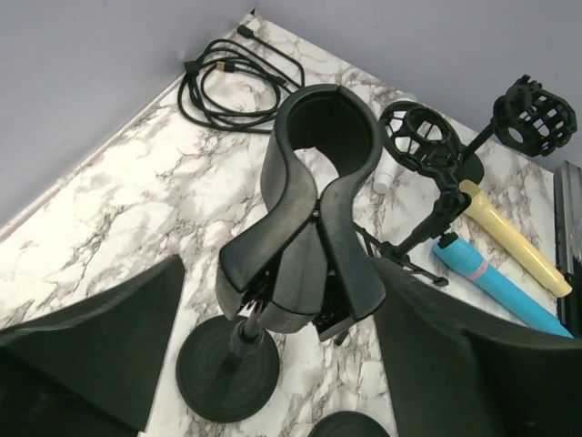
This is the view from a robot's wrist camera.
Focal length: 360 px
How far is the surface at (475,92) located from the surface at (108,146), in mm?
685
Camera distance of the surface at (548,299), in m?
0.562
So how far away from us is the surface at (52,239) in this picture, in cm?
40.6
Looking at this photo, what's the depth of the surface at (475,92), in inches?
28.3
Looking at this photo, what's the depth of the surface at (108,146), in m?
0.490
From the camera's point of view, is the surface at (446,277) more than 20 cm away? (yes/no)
yes
